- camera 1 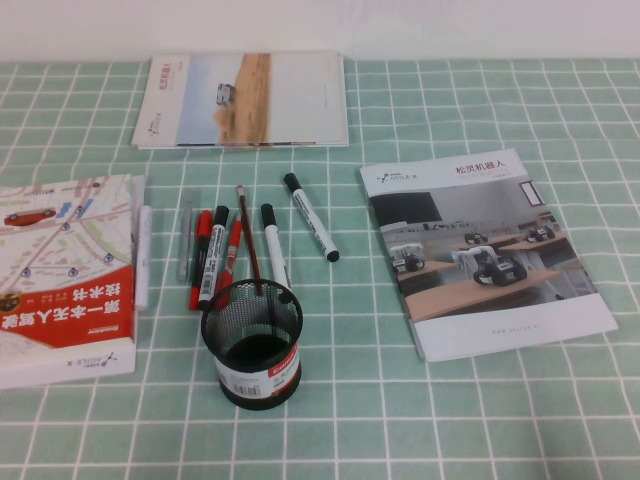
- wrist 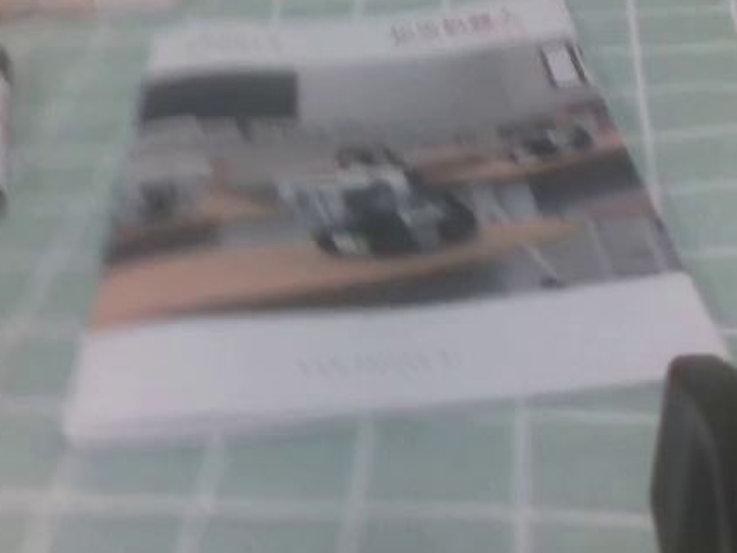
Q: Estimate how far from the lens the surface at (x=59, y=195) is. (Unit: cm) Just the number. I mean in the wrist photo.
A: 47.5
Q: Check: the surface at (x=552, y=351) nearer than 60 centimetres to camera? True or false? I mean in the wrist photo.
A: true
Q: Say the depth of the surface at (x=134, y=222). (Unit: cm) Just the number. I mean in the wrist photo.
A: 43.1
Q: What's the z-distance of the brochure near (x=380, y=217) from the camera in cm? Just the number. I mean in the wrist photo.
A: 41.9
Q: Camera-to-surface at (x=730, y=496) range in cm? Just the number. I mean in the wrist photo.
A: 8.8
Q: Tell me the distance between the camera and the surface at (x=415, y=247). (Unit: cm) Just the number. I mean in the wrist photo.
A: 40.1
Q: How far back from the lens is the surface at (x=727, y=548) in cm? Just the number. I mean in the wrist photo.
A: 8.4
